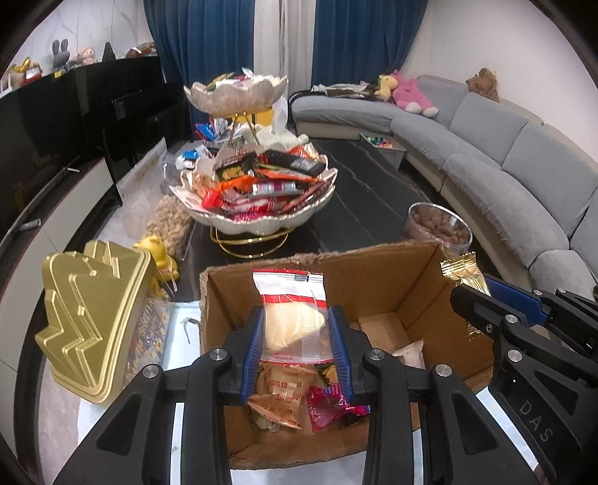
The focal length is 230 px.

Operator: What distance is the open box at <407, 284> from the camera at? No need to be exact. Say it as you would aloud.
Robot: twenty-five centimetres
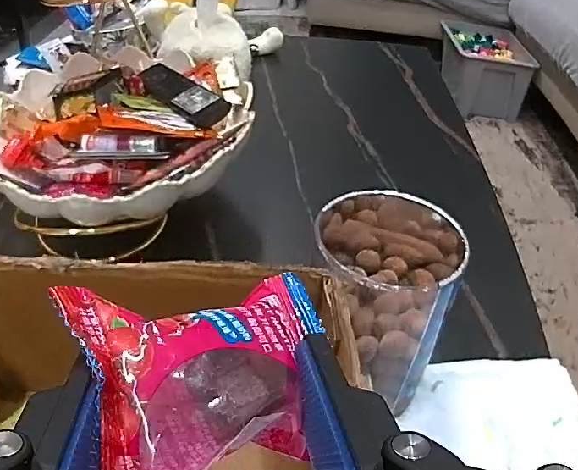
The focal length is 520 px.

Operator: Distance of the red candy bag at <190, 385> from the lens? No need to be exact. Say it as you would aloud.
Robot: twelve centimetres
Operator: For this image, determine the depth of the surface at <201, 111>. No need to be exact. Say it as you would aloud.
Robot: forty-five centimetres
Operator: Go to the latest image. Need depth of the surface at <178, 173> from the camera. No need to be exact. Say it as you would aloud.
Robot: forty-three centimetres
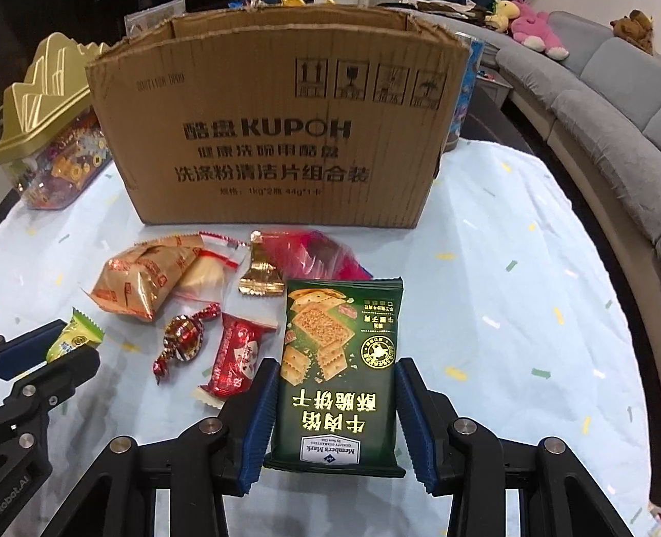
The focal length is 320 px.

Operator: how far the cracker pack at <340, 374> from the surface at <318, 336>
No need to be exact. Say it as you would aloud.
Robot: two centimetres
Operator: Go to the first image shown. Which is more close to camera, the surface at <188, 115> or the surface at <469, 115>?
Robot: the surface at <469, 115>
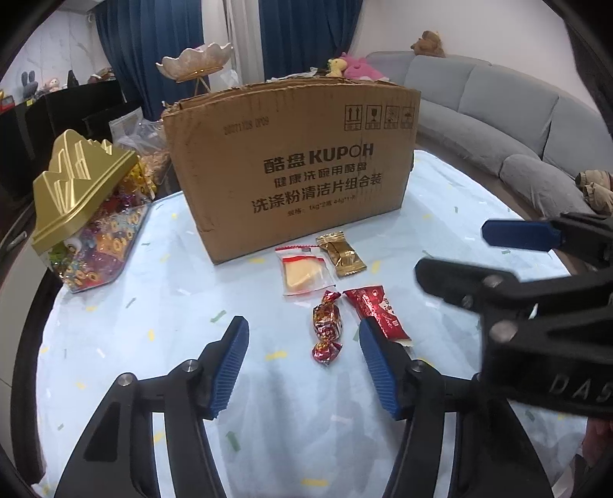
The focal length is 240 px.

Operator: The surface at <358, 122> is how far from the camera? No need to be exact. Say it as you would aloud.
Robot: seventeen centimetres
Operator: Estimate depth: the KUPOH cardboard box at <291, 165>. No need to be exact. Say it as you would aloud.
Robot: eighteen centimetres
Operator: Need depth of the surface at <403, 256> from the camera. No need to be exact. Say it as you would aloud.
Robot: twenty-two centimetres
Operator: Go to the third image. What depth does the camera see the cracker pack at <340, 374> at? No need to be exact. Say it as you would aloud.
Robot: eleven centimetres
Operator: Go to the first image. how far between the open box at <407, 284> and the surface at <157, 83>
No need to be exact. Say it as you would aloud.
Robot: two hundred seventy-three centimetres
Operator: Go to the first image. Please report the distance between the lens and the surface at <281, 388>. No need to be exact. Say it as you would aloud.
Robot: twenty centimetres
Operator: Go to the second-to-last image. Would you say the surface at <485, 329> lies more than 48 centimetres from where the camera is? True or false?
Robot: false
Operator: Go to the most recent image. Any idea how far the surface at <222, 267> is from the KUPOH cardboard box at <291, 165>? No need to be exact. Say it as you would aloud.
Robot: twelve centimetres
